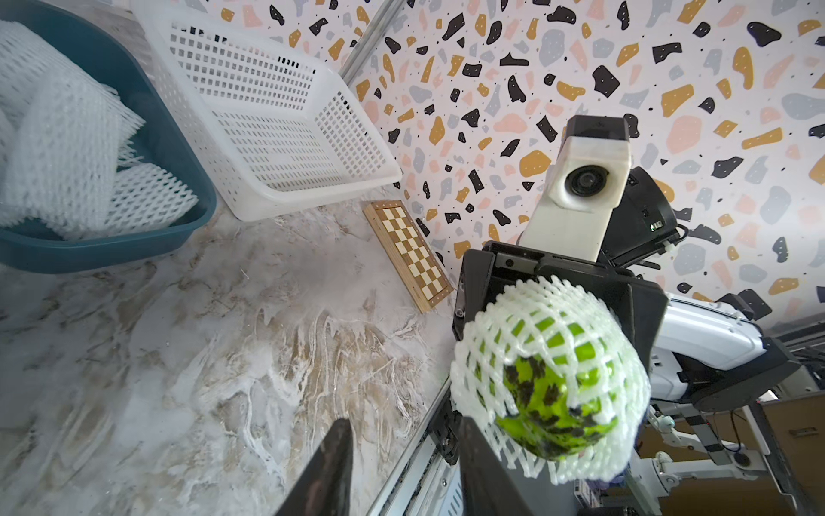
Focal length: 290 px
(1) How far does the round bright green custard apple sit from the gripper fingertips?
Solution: My estimate: 57 millimeters.
